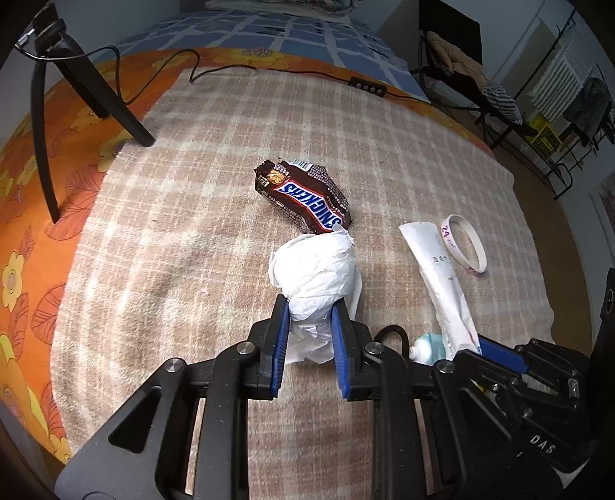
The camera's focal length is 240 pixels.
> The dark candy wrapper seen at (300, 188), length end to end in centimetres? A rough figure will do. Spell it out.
eight centimetres
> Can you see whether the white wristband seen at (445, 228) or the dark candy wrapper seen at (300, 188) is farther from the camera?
the white wristband
